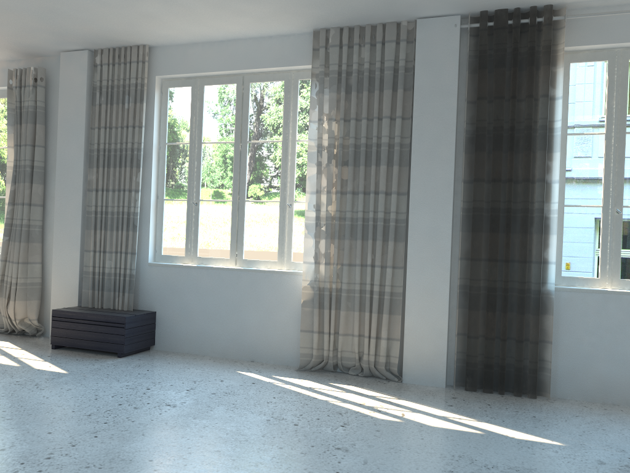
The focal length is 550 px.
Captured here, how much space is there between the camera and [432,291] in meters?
4.76

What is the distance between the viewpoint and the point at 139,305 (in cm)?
587

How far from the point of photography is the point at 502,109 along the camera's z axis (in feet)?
15.0

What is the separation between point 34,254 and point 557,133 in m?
5.56

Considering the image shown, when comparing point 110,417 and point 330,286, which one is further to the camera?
point 330,286

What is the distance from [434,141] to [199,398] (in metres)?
2.88

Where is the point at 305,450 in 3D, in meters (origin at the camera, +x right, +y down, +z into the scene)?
(-0.06, 1.20, 3.17)

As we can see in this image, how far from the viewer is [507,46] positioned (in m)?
4.66

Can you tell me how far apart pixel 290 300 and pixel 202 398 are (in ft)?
4.86

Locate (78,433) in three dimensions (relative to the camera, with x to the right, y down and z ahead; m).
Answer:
(-1.43, 1.15, 3.30)

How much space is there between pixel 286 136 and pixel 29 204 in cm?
308

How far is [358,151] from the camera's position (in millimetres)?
5073

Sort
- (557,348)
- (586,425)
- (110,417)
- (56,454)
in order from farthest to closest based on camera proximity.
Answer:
(557,348) → (586,425) → (110,417) → (56,454)

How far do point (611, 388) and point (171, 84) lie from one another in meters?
5.11

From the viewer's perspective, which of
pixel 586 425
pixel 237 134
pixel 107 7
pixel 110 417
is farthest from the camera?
pixel 237 134

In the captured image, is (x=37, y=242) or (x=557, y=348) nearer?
(x=557, y=348)

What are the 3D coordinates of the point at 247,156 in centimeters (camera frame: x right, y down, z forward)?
(-69, -89, 559)

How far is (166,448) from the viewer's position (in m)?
3.12

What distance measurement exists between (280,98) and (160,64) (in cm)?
142

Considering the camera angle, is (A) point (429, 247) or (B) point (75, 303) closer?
(A) point (429, 247)

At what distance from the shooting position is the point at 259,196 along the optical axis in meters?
5.54

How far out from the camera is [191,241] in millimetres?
5779

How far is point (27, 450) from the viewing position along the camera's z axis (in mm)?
3012
